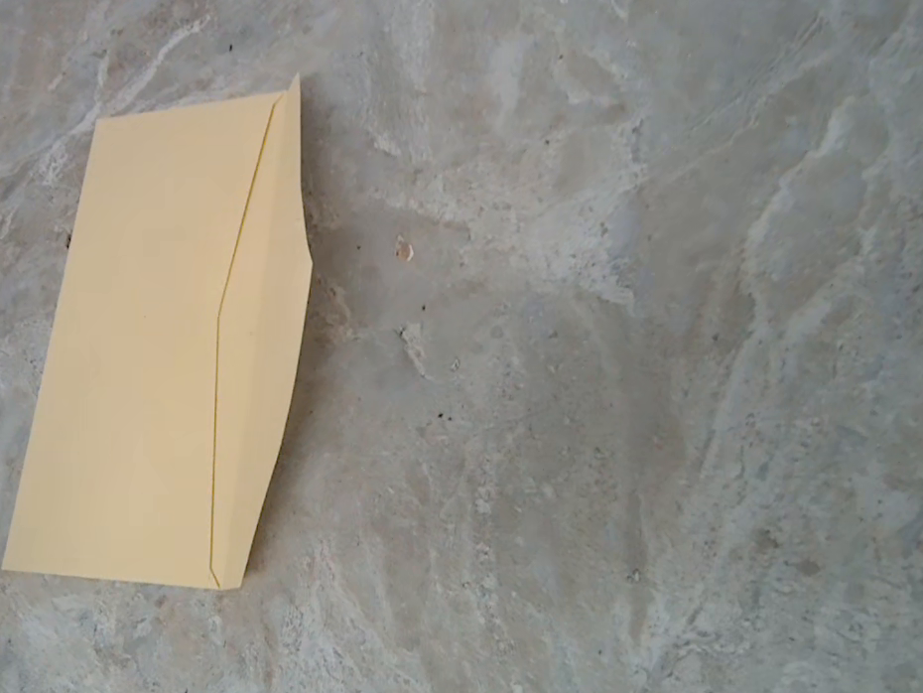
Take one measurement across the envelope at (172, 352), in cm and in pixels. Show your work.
Actual span ≈ 21.9 cm
Opposite edges: (125, 580), (226, 101)
Span in pixels = sqrt((226 - 125)^2 + (580 - 101)^2) = 490 px
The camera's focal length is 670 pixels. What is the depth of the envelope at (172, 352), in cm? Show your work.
Distance from the camera = focal length * actual span / span in pixels = 670 * 21.9 / 490 = 29.9 cm
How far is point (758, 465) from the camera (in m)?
0.223
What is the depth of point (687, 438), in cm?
23.1
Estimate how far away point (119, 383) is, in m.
0.307
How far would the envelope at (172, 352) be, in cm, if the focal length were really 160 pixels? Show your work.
Distance from the camera = focal length * actual span / span in pixels = 160 * 21.9 / 490 = 7.2 cm
